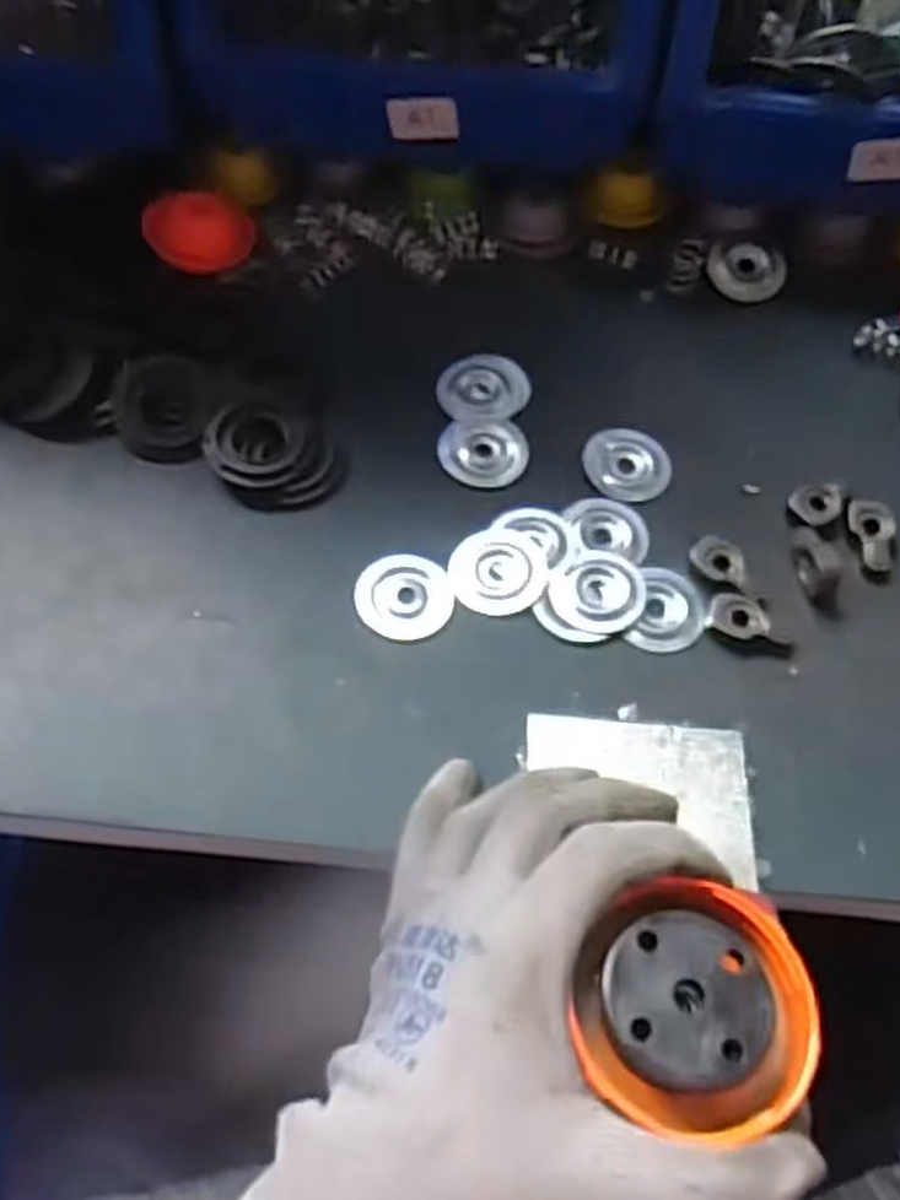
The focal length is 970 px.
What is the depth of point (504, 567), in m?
0.364
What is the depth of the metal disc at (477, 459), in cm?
39.3
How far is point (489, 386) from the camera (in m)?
0.410
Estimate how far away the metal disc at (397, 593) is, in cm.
36.2
